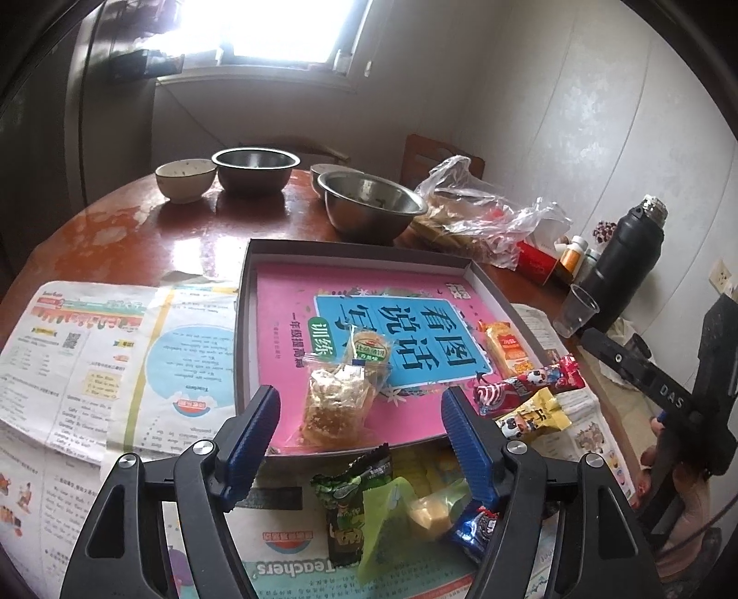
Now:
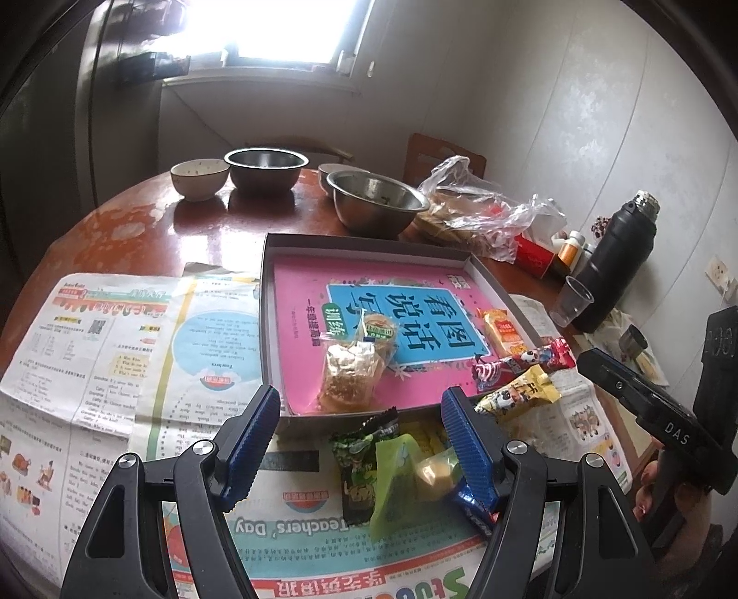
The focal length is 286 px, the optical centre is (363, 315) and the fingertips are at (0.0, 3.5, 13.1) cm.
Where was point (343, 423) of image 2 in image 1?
[327, 464]
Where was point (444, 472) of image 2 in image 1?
[442, 513]
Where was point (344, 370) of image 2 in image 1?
[329, 400]
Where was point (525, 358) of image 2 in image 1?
[532, 379]
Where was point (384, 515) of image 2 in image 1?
[375, 558]
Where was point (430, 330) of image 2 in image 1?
[427, 347]
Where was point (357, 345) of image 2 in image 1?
[344, 369]
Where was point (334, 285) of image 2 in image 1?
[322, 297]
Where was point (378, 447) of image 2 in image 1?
[366, 496]
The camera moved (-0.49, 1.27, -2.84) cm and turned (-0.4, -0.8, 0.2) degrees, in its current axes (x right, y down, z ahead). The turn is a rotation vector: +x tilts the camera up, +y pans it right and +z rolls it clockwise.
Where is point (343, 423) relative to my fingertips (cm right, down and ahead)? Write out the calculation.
Same point in image 1: (327, 464)
Lens distortion: too large to triangulate
Depth by eye ≈ 17.9 cm
Right of the camera ≈ -1.3 cm
Down from the camera ≈ 7.1 cm
From the fingertips = (right, down, depth) - fingertips = (-1.3, 7.1, 17.9) - (0.0, 3.5, 13.1) = (-1.3, 3.6, 4.8) cm
Between the fingers? no
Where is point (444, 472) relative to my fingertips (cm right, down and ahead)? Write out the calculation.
Same point in image 1: (442, 513)
Lens distortion: too large to triangulate
Depth by eye ≈ 16.4 cm
Right of the camera ≈ 5.4 cm
Down from the camera ≈ 10.4 cm
From the fingertips = (right, down, depth) - fingertips = (5.4, 10.4, 16.4) - (0.0, 3.5, 13.1) = (5.4, 6.9, 3.3) cm
Between the fingers? no
